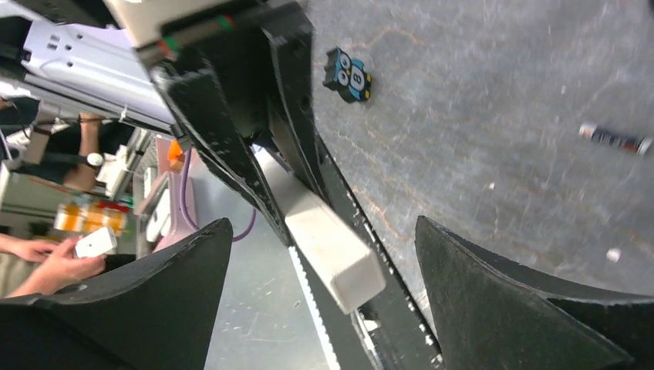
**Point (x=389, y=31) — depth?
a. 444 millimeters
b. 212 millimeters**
a

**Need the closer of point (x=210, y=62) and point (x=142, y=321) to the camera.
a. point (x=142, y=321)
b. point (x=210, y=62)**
a

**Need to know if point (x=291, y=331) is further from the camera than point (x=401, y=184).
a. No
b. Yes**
b

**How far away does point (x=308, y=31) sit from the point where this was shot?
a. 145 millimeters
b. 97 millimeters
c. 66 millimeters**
a

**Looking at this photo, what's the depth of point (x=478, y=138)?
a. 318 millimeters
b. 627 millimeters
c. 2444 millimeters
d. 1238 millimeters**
a

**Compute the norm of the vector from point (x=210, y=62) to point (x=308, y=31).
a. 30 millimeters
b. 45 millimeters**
b

